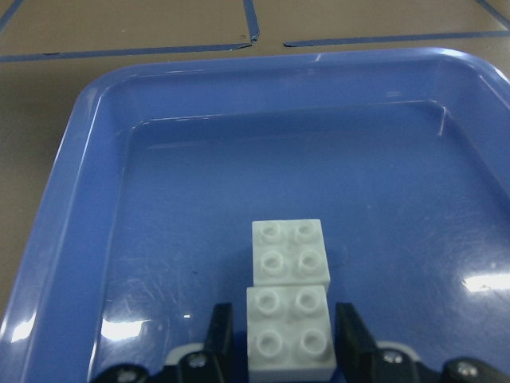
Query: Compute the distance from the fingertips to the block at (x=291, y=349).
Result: About 2.5 centimetres
